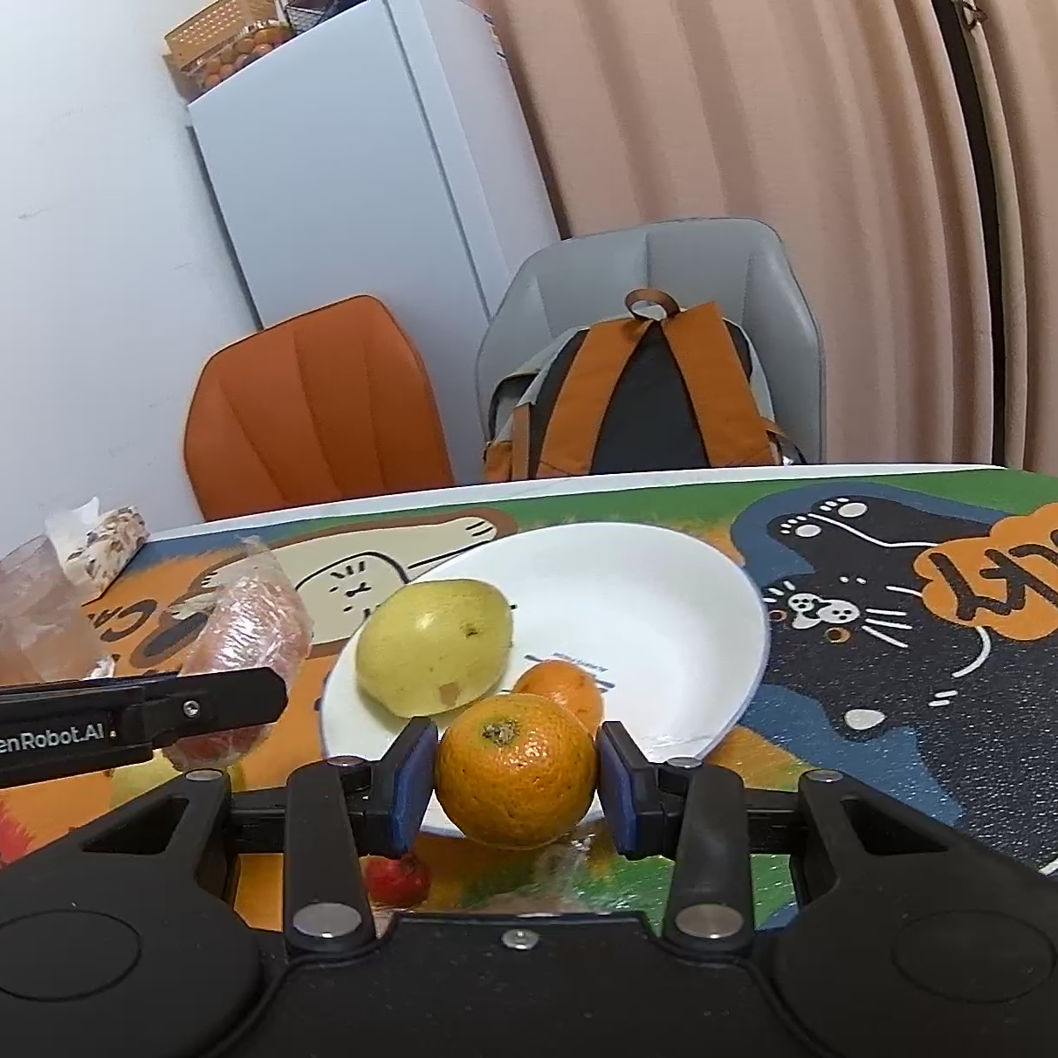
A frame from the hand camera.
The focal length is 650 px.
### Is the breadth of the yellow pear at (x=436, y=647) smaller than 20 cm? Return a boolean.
True

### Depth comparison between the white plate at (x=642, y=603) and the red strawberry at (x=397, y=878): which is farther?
The white plate.

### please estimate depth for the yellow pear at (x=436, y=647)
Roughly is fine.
0.29 m.

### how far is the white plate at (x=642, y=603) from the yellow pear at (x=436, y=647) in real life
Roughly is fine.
0.11 m.

